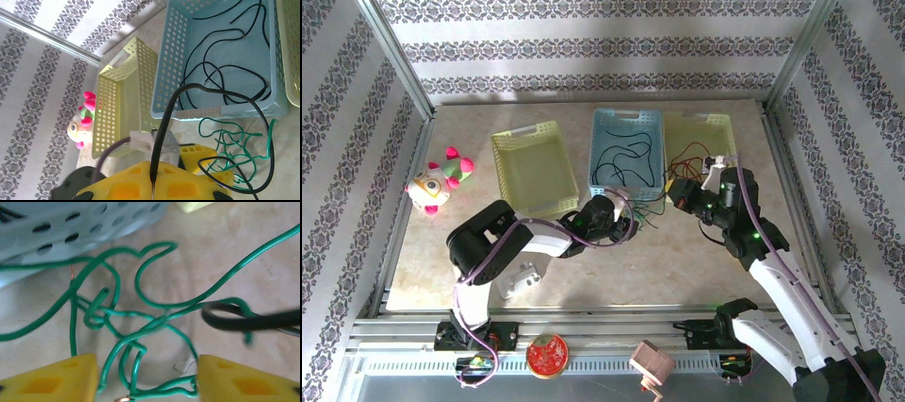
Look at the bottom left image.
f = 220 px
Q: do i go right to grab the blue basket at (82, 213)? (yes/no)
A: No.
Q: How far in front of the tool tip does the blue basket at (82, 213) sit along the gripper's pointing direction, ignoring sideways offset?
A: About 3.4cm.
